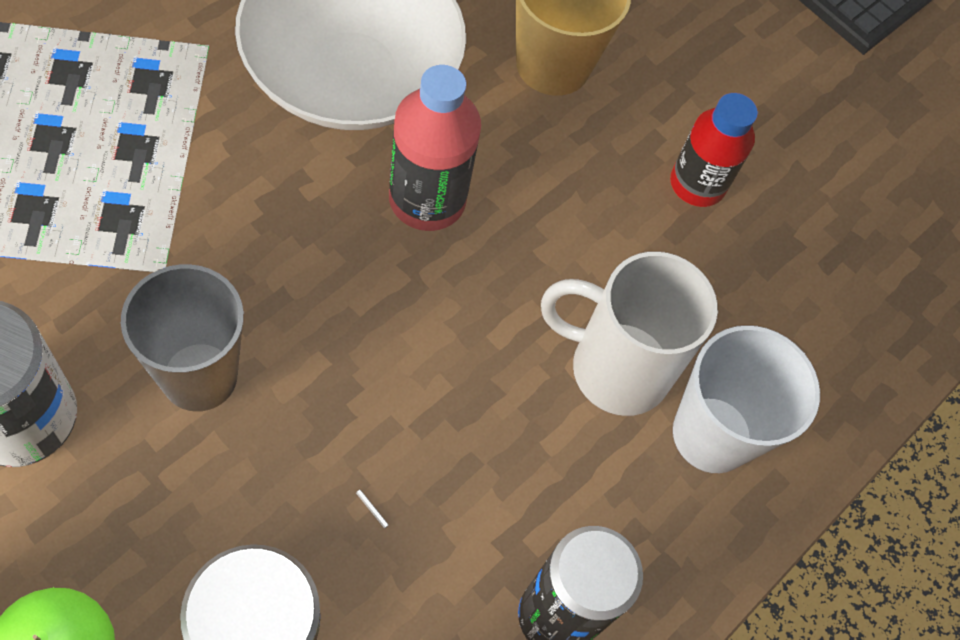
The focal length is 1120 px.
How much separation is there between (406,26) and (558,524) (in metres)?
0.43

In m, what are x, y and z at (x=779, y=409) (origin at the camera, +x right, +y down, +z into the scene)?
(0.207, 0.062, 0.778)

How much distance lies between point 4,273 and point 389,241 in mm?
279

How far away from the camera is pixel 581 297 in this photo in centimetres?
85.5

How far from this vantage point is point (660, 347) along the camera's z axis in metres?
0.84

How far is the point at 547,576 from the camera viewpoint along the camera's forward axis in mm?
639

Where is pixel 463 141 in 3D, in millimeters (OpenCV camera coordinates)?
(-11, -123, 775)

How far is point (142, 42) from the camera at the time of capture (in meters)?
0.91

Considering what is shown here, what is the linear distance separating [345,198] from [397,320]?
111mm

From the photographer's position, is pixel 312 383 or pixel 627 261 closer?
pixel 627 261

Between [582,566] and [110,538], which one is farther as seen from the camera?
[110,538]

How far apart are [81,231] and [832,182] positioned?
59.6 centimetres

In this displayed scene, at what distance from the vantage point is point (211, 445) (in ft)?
2.53

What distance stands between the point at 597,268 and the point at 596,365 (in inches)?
4.56

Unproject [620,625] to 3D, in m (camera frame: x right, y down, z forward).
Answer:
(0.094, 0.204, 0.751)

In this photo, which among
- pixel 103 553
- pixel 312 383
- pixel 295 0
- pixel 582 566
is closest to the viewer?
pixel 582 566

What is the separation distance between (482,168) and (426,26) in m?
0.13

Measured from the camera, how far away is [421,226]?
2.819ft

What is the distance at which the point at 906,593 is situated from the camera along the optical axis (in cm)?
149.5

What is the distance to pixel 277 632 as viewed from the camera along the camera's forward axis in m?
0.69

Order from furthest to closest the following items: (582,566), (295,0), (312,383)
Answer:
(295,0)
(312,383)
(582,566)

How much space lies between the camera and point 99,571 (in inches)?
28.66

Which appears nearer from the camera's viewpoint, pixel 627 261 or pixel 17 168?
pixel 627 261
